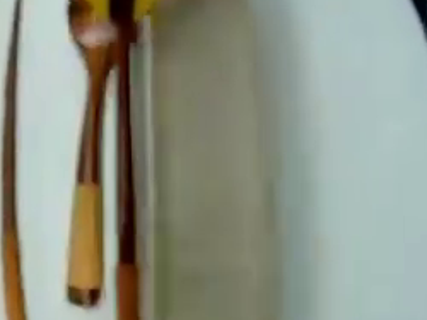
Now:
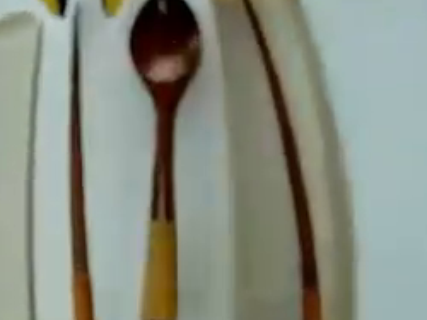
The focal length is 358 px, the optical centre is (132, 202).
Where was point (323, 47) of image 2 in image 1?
[269, 15]
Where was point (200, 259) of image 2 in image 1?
hidden
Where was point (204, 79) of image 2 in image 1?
[140, 45]
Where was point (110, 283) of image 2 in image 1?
[39, 247]
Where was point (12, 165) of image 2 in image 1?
out of view
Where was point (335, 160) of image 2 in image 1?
[273, 128]
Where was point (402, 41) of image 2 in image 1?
[356, 14]
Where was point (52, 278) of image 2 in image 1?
out of view
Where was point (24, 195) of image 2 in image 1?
out of view
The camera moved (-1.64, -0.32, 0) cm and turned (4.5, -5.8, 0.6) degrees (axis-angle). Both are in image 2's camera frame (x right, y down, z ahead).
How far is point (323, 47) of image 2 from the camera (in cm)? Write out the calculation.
Match in image 1: (269, 15)
Lens distortion: too large to triangulate
Depth ~ 16.5 cm
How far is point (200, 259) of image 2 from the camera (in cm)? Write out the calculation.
Match in image 1: hidden, so can't triangulate
Depth ~ 15.6 cm
